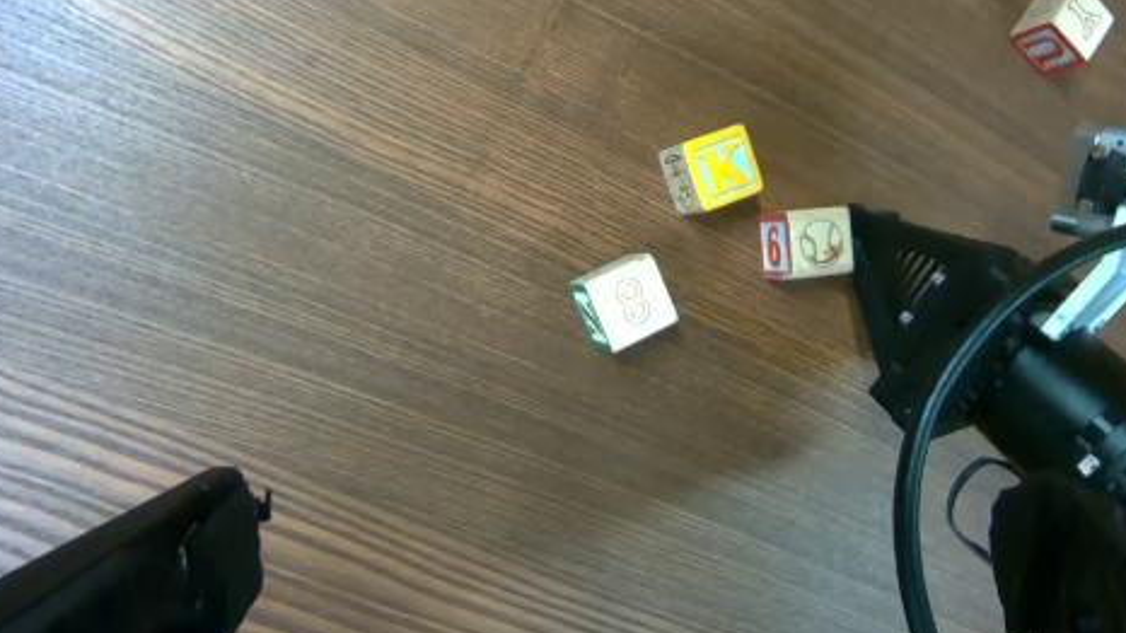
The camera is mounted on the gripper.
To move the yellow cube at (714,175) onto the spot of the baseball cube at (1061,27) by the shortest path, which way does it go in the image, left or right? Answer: right
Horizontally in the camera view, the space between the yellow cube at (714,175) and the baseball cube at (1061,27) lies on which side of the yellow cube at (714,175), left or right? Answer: right
